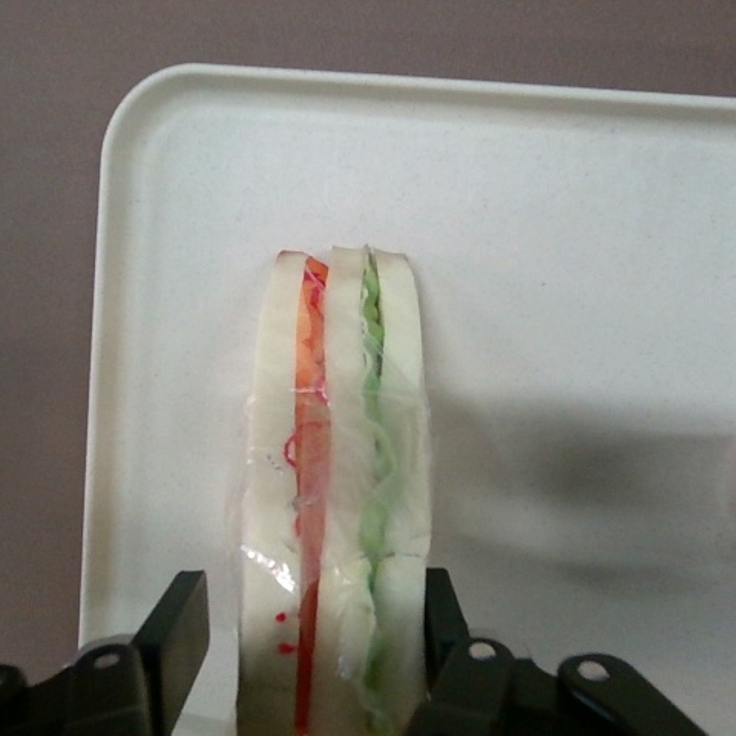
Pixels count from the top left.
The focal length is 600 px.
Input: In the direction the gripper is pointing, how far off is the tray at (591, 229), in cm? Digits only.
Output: 5
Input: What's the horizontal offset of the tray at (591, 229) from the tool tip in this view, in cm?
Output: right by 9
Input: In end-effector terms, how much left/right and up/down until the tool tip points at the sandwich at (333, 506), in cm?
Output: right by 1, up by 3
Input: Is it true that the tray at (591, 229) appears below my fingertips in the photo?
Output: no
